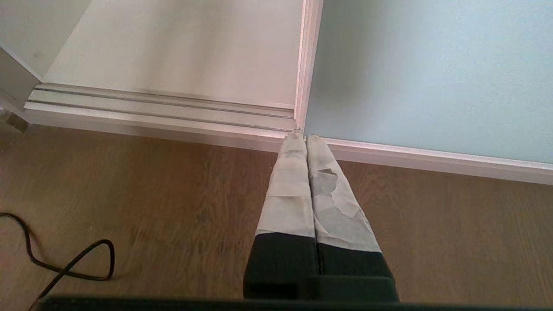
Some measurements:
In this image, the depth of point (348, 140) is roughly six hundred ninety-seven millimetres.
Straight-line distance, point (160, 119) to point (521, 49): seven hundred forty-nine millimetres.
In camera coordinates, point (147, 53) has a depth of eight hundred twenty-one millimetres.
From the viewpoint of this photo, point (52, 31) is seven hundred ninety-eight millimetres away.
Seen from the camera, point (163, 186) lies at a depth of seven hundred twenty-nine millimetres.
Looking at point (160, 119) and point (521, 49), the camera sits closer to point (521, 49).
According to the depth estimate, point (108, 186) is seven hundred twenty-eight millimetres from the camera.
